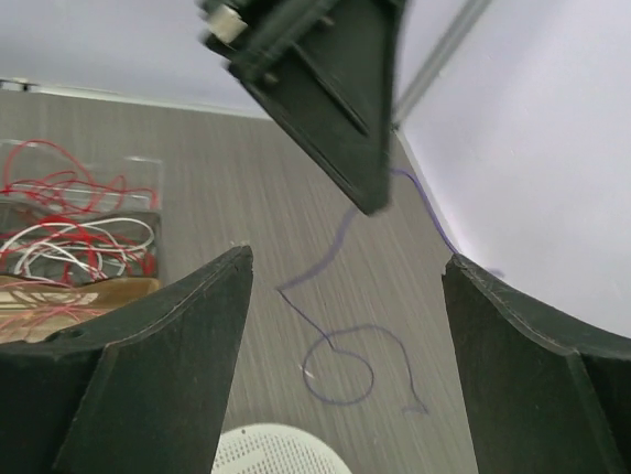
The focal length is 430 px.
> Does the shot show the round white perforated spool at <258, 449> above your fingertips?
No.
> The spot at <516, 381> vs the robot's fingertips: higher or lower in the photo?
Lower.
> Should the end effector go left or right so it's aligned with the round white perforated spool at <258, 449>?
Left.
